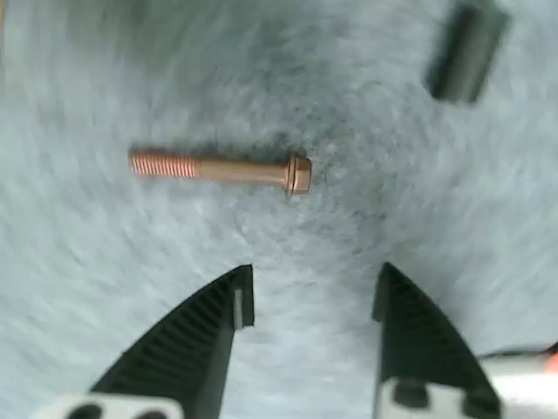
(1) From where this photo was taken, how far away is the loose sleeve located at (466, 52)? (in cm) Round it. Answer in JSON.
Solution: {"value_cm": 14}
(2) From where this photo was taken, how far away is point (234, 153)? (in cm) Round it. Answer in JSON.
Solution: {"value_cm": 17}
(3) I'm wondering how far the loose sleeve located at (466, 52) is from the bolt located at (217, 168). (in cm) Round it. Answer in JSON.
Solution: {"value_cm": 10}
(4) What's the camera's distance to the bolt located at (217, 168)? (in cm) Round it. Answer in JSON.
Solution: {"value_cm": 17}
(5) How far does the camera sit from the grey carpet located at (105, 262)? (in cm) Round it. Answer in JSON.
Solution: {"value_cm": 19}
